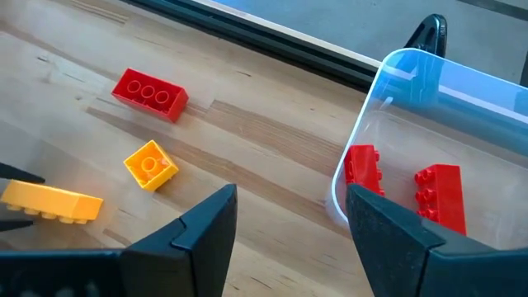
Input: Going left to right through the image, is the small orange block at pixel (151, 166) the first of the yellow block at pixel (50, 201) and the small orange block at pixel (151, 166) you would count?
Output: no
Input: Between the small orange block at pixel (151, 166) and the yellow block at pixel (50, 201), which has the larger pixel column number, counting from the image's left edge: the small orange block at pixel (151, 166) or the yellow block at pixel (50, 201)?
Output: the small orange block
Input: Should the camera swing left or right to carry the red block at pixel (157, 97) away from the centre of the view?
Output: right
